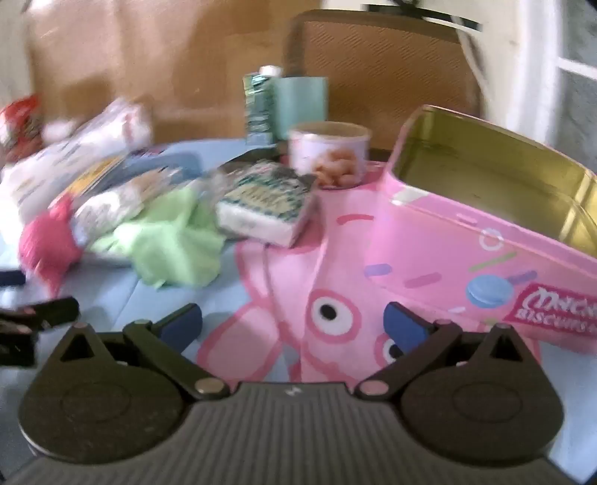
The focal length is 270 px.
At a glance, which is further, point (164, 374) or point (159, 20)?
point (159, 20)

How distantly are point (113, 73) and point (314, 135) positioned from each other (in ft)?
1.821

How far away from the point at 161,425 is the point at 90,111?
0.768 meters

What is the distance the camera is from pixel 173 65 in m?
0.441

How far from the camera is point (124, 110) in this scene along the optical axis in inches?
15.47

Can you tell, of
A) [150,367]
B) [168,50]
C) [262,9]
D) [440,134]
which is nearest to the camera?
[150,367]

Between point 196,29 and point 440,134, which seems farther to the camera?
point 196,29

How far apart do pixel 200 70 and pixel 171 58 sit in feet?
0.243

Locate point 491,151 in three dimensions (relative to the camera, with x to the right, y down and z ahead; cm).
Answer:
(26.7, -11.2, 28.1)

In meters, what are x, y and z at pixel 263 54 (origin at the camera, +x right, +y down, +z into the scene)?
(-0.043, -0.318, 0.410)

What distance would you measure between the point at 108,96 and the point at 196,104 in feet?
0.838

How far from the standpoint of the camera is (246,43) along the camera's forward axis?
0.402m

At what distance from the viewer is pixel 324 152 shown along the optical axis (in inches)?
9.60

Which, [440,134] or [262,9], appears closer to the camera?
[440,134]

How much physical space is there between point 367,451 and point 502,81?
559 millimetres

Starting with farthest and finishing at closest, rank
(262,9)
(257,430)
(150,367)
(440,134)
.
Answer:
1. (262,9)
2. (440,134)
3. (150,367)
4. (257,430)

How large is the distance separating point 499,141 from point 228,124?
46.2cm

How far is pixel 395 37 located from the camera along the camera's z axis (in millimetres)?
334

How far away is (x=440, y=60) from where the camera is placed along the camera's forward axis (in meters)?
0.337

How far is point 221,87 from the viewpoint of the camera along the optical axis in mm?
458

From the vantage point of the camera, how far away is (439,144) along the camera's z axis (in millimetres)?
300

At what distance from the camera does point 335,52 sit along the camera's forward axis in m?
0.373

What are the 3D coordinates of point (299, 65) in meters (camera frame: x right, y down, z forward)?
(0.019, -0.284, 0.399)
